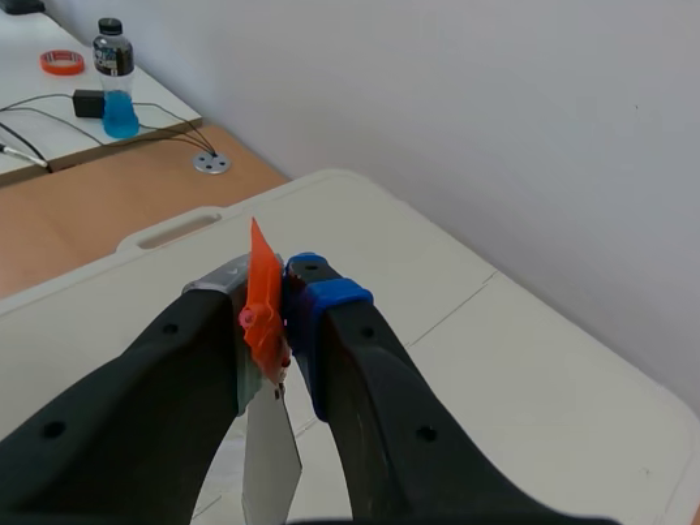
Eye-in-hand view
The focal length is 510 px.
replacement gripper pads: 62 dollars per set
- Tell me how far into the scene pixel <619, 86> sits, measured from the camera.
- 22.3 inches
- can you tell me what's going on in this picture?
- two dark gripper fingers hold something orange above a pale board with a handle cutout, with a bottle, a roll of tape and some cables on a table behind.
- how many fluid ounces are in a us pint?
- 16 fluid ounces
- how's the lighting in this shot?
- fairly bright and even
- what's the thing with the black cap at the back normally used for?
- it's a bottle, normally used for holding a drink or other liquid.
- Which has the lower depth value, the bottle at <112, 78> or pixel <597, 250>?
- pixel <597, 250>
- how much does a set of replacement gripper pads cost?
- a set costs 62 dollars.
